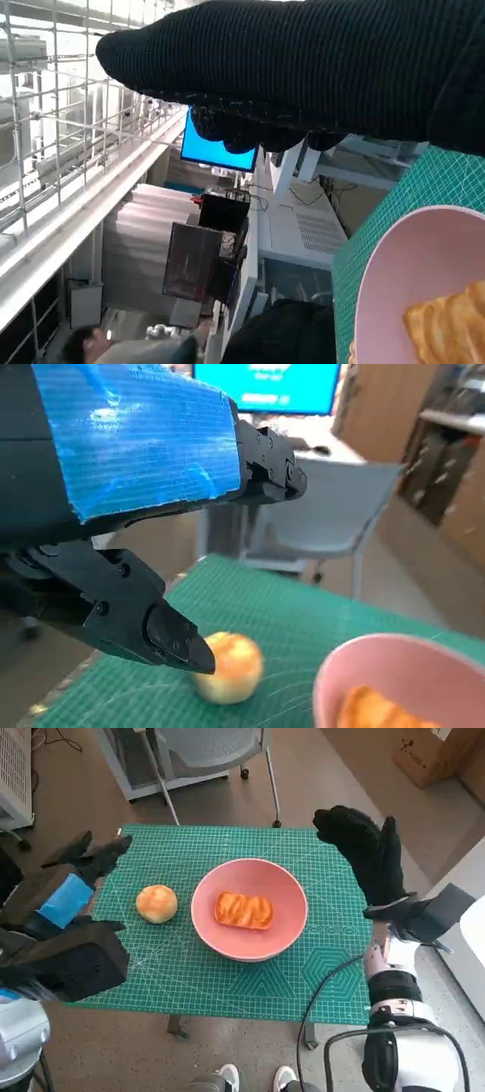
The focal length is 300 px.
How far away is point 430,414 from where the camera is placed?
8.508ft

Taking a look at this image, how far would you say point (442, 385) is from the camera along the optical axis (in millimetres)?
2605

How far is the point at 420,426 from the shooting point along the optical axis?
2727 millimetres

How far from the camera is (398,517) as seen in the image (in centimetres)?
257.9

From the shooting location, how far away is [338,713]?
272mm

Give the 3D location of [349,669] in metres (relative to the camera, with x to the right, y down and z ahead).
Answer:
(0.105, 0.118, 0.288)

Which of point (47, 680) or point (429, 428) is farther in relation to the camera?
point (429, 428)

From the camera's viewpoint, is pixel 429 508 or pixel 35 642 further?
pixel 429 508

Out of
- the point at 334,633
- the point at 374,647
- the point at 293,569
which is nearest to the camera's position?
the point at 374,647

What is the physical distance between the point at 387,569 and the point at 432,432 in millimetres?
1534

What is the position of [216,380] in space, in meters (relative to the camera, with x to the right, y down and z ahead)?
(-0.087, -0.575, 1.018)

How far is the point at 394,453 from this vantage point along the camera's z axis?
3096mm

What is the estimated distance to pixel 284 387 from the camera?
108.6cm

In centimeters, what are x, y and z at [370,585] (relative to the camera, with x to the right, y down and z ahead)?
(72.5, 21.4, 166.9)

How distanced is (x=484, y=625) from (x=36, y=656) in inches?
81.27

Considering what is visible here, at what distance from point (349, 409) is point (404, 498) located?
1264 millimetres

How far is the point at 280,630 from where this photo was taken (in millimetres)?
412

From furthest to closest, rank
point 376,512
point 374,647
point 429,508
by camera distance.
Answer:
point 429,508
point 376,512
point 374,647

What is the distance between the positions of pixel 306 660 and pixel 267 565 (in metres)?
0.976

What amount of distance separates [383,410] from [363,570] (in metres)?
2.177

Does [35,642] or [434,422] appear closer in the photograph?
[35,642]

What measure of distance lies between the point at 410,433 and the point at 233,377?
260.3 cm

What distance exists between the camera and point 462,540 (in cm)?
206.1
